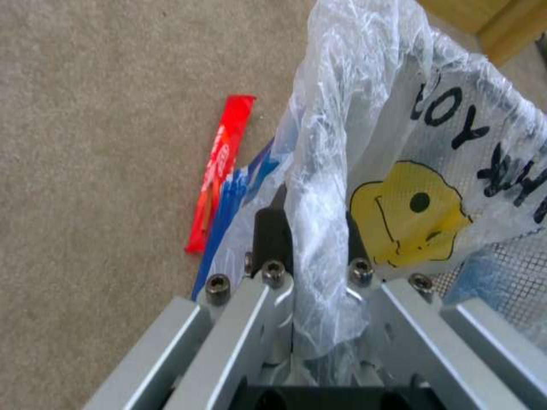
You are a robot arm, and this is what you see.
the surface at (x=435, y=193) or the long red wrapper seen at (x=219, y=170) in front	surface at (x=435, y=193)
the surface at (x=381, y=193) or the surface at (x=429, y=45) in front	surface at (x=429, y=45)
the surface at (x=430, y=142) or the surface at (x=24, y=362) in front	surface at (x=430, y=142)
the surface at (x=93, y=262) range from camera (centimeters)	33.7
